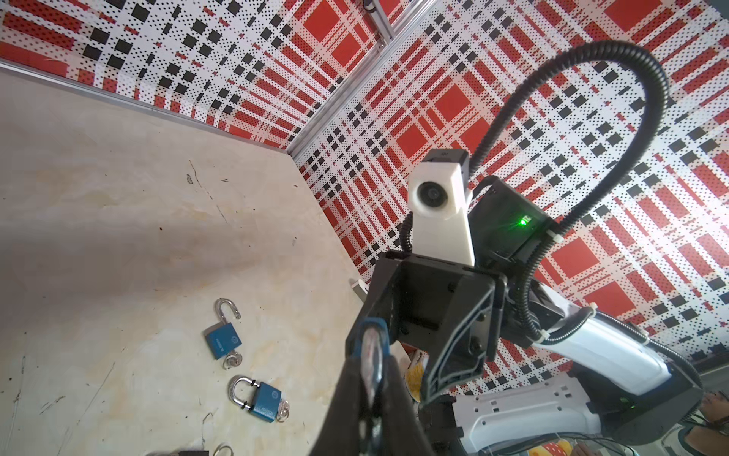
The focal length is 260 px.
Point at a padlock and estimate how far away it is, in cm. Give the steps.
Position in the image: (269, 407)
Edge pixels: (229, 383), (288, 413)
Apparent span = sqrt((288 - 229)^2 + (413 - 383)^2) = 66 px
True span: about 9.7 cm
Distance = focal length * true span / apparent span = 260 * 9.7 / 66 = 38.2 cm
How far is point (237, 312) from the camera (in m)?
0.402
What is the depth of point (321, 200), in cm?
88.9
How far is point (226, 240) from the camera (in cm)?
46.7
